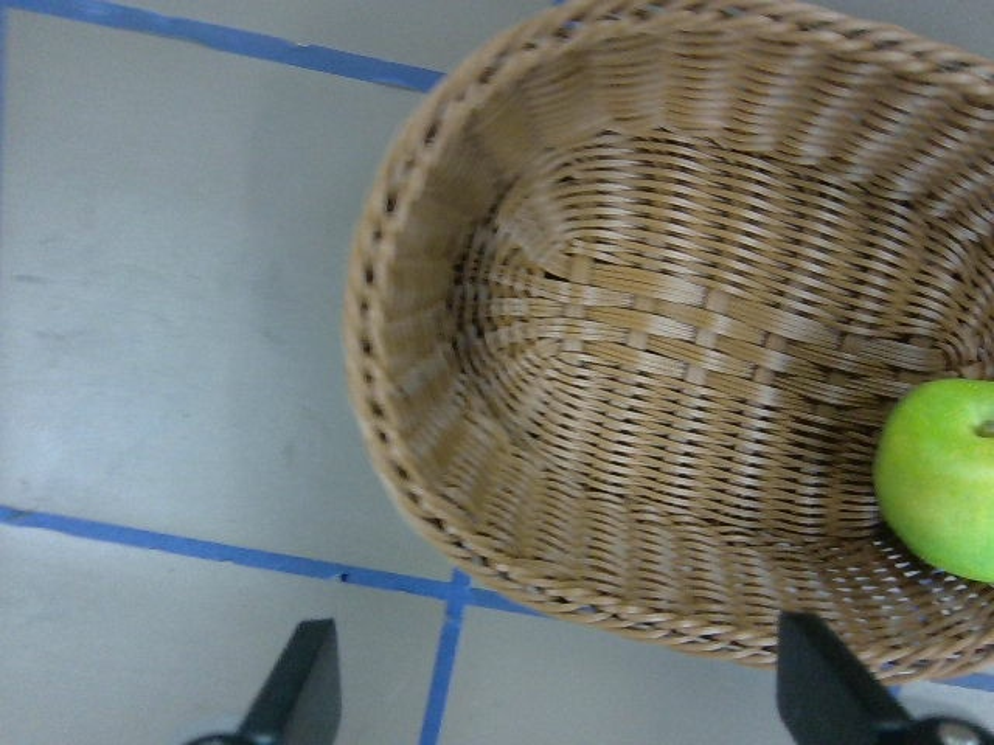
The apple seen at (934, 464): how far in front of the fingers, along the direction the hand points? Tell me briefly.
The gripper's remaining advance to be level with the apple seen at (934, 464) is 13.7 centimetres.
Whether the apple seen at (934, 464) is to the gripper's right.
Yep.
